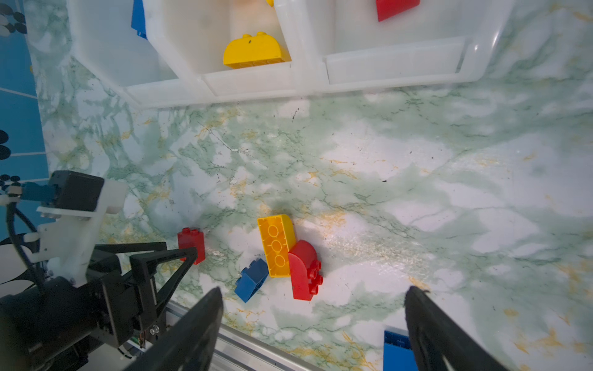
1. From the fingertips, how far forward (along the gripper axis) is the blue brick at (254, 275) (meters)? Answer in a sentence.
In the gripper's forward direction, the gap from the tips to the blue brick at (254, 275) measures 0.106 meters.
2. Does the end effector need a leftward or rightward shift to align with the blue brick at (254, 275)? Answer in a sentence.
For alignment with the blue brick at (254, 275), the direction of travel is left.
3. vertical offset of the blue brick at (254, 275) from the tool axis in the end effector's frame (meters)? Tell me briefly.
It's 0.110 meters down in the gripper's frame.
